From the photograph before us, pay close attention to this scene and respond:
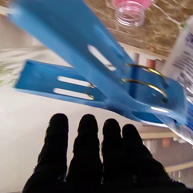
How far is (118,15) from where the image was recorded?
0.230 m

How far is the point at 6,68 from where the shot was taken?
0.588 meters

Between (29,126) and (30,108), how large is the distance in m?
0.070

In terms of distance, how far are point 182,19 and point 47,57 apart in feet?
1.684

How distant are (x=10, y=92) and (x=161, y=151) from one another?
797 millimetres

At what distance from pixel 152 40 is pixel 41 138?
1.937 ft

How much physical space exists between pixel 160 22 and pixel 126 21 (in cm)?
26.5

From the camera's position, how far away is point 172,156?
83.5 cm

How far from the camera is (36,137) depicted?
621mm

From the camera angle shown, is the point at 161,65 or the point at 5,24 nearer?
the point at 5,24

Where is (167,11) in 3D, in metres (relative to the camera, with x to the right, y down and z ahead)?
(0.194, -0.234, 0.371)

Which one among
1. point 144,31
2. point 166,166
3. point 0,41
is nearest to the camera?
point 144,31

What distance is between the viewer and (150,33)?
19.98 inches

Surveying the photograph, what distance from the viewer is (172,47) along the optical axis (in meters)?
0.586

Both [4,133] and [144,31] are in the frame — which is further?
[4,133]

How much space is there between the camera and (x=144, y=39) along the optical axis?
559 mm

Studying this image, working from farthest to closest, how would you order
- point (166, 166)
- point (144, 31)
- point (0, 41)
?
point (166, 166) > point (0, 41) > point (144, 31)

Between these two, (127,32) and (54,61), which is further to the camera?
(54,61)

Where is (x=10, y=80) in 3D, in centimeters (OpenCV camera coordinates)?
(-31.3, -5.9, 59.6)

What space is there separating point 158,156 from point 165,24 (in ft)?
2.275

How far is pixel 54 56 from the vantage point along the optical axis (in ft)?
2.107

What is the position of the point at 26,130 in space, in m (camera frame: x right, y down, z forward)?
(-0.265, 0.131, 0.612)

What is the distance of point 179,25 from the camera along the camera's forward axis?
1.388ft
